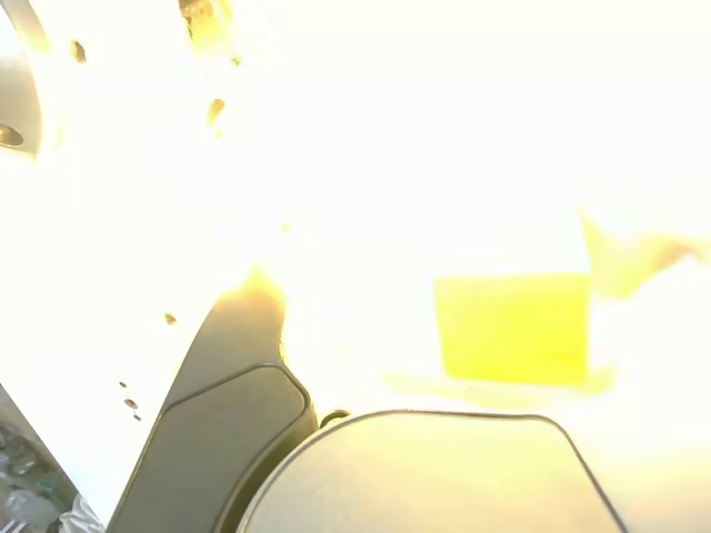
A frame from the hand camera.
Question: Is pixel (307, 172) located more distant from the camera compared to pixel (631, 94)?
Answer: yes

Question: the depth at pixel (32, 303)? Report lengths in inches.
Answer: 11.1 inches

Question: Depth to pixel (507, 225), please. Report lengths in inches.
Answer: 5.6 inches

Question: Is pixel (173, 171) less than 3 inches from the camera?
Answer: no

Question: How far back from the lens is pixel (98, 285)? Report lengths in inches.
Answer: 9.7 inches

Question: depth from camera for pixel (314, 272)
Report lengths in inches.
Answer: 7.2 inches

